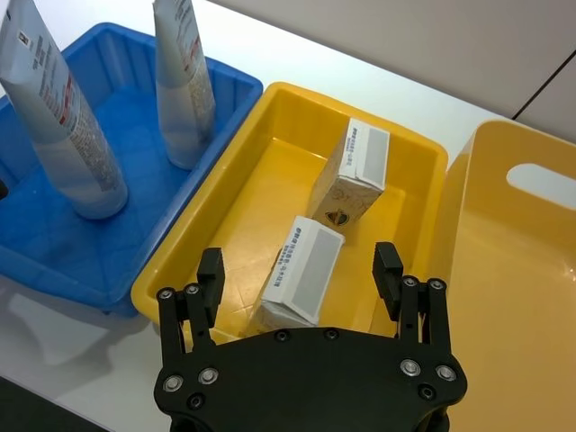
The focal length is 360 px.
Prompt: Depth reading at the point at (537,45)?
Response: 0.396 m from the camera.

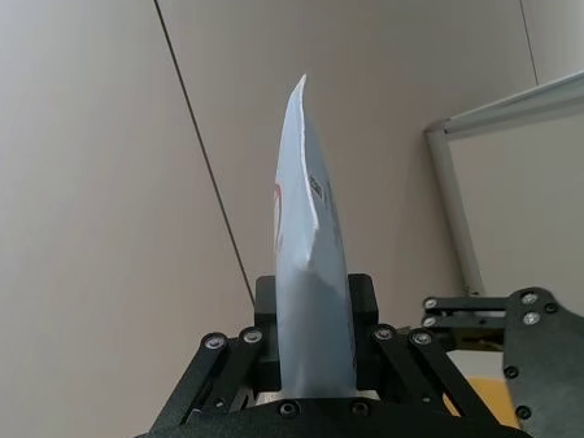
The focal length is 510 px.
Prompt: Depth reading at the point at (213,90)?
Response: 0.534 m from the camera.

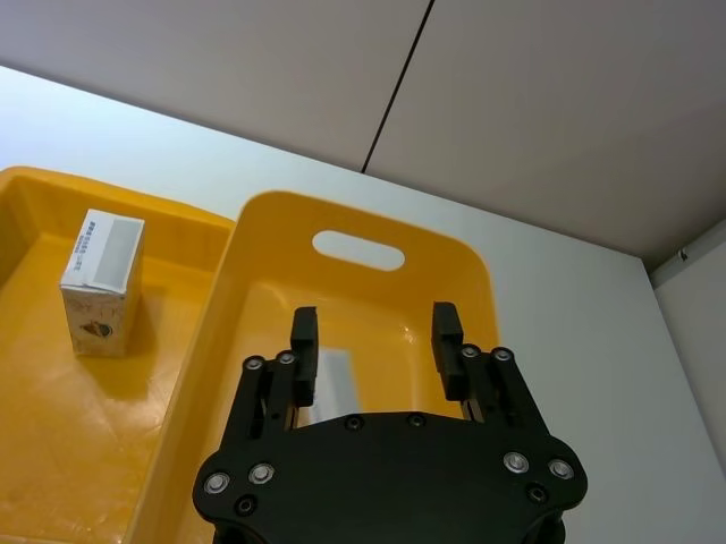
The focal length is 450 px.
Prompt: Depth reading at the point at (601,396)?
Response: 0.490 m from the camera.

